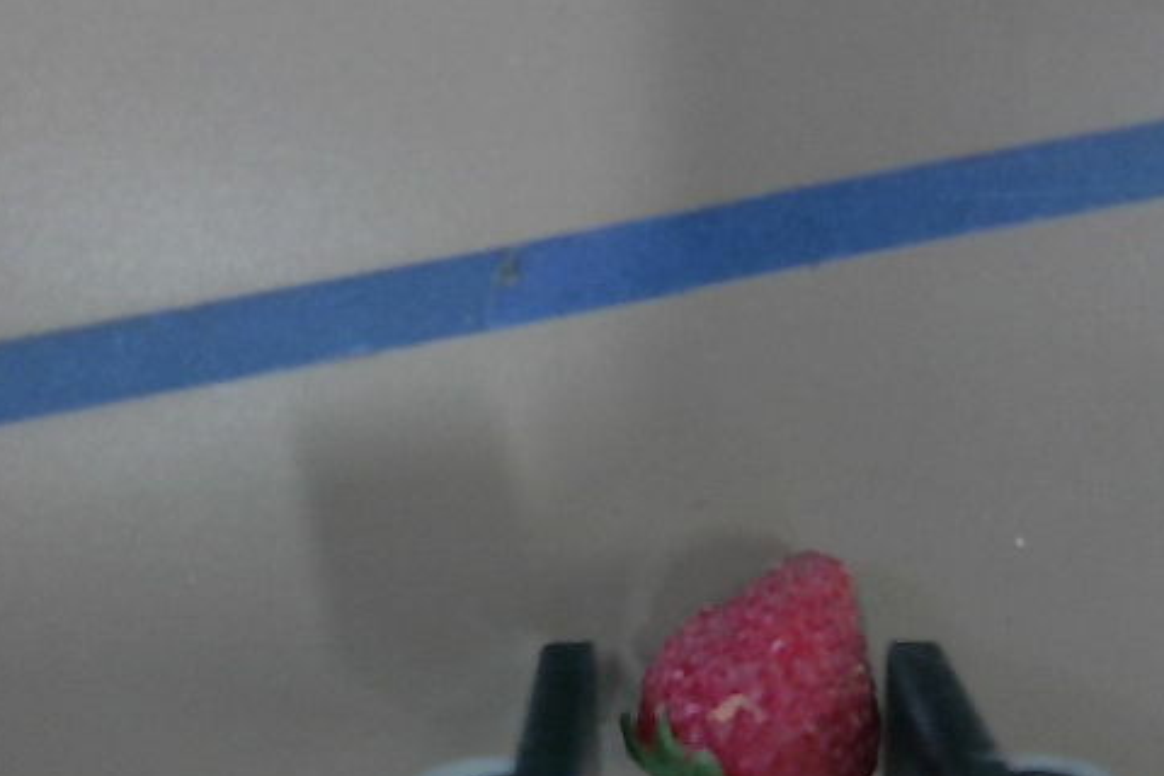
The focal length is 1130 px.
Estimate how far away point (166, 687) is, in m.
0.148
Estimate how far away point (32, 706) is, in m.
0.146
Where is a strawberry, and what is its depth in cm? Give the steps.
Pixel: (755, 721)
Opposite edges: (679, 631), (876, 749)
Apparent span = √((876 - 679)² + (749 - 631)²) = 230 px
Actual span ≈ 2.8 cm
Depth = focal length × actual span / apparent span = 1130 × 2.8 / 230 = 13.8 cm
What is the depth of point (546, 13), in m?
0.130
